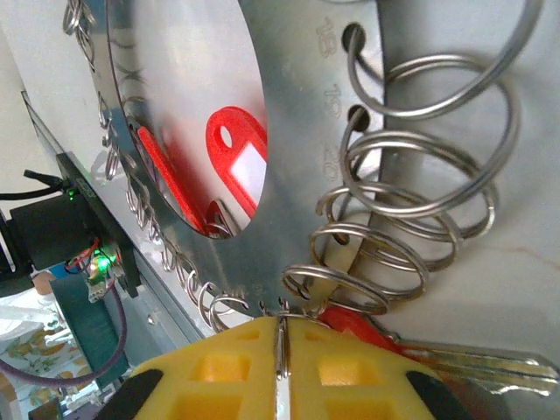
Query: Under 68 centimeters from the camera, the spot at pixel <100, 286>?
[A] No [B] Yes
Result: [B] Yes
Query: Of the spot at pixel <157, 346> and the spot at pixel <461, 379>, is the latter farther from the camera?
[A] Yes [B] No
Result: [B] No
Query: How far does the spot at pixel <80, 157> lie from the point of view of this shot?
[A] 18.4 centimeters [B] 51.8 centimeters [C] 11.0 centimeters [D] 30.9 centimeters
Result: [D] 30.9 centimeters
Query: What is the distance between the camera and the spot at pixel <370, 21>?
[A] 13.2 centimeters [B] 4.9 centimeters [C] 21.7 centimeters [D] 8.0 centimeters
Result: [B] 4.9 centimeters
